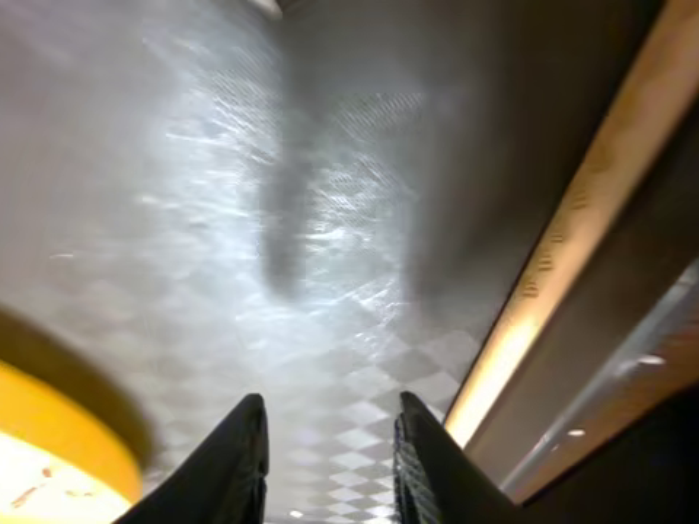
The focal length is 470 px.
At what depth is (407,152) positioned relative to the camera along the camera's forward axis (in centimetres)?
7.7

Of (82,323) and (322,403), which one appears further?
(322,403)

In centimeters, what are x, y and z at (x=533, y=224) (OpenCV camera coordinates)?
(3.3, -0.7, 8.7)

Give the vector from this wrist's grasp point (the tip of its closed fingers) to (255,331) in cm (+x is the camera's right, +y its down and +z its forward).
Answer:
(-1.7, -1.8, 1.7)

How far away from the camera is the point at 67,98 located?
2.77 inches

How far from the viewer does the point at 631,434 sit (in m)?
0.14

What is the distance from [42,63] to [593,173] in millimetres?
87

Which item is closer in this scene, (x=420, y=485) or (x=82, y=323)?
(x=420, y=485)

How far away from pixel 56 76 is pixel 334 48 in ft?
0.14

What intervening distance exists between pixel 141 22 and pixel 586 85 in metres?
0.06

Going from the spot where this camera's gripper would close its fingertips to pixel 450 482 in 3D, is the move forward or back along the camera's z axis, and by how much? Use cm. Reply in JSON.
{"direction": "back", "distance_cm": 3.3}

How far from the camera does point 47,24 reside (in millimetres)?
63

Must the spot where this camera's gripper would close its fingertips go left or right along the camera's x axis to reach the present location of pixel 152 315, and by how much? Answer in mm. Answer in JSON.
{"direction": "left", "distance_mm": 41}

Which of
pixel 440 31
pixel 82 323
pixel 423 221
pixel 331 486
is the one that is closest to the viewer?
pixel 440 31

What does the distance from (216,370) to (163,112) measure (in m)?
0.07

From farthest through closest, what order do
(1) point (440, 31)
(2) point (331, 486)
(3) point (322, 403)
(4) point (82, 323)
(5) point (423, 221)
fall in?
(2) point (331, 486) → (3) point (322, 403) → (4) point (82, 323) → (5) point (423, 221) → (1) point (440, 31)

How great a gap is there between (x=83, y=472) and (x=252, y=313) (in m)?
0.07

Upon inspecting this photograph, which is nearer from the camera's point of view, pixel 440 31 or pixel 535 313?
pixel 440 31

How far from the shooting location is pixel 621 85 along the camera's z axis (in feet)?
0.22

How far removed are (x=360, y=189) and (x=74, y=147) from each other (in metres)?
0.05

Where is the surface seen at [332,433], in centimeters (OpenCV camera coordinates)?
(-0.5, 5.4, 14.9)

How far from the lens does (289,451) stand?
0.16 metres

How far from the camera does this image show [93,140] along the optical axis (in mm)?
76

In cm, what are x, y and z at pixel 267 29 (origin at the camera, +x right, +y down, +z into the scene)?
(-1.1, -3.2, 6.3)

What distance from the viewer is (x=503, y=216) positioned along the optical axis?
8.5 centimetres

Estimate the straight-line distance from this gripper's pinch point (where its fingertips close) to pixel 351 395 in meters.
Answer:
0.04

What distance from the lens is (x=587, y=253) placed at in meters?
0.09
